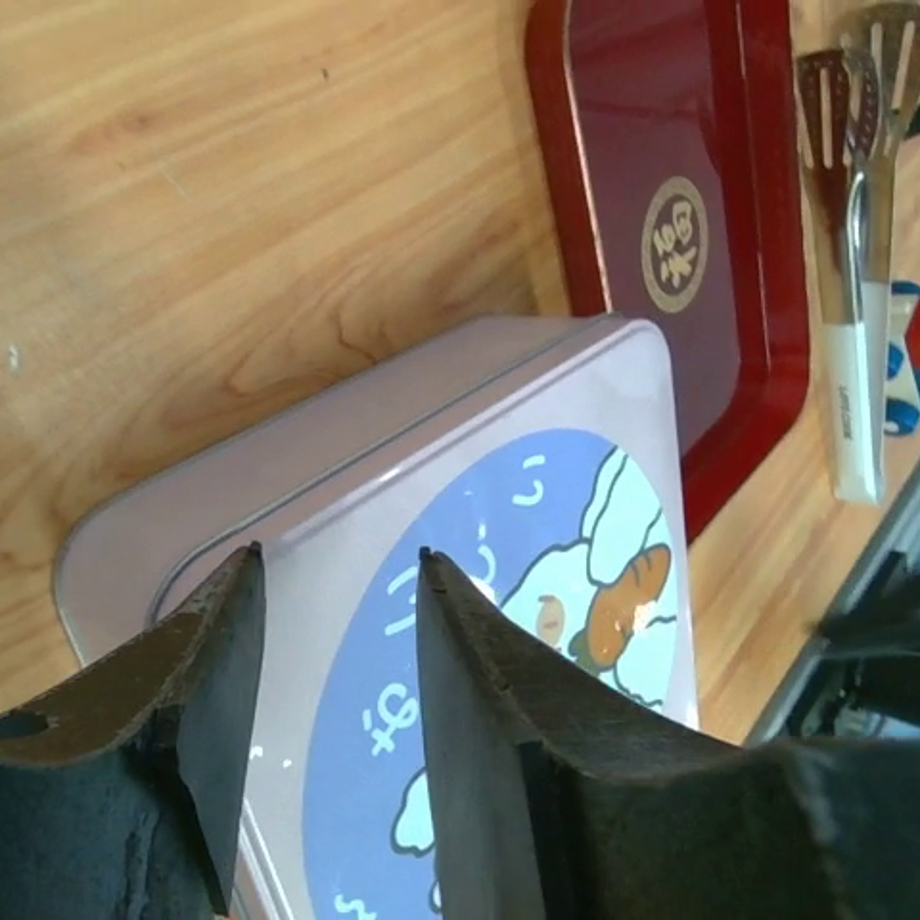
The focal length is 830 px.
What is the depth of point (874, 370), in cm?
47.3
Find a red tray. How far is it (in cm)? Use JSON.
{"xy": [662, 75], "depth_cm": 32.8}
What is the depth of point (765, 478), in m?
0.458
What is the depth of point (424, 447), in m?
0.188
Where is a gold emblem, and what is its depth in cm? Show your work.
Location: (679, 225)
Edges: (668, 311), (680, 177)
Apparent size = sqrt((680 - 668)^2 + (311 - 177)^2) = 135 px
Real size: about 5.6 cm
Distance from the camera = focal length * real size / apparent size = 830 * 5.6 / 135 = 34.4 cm
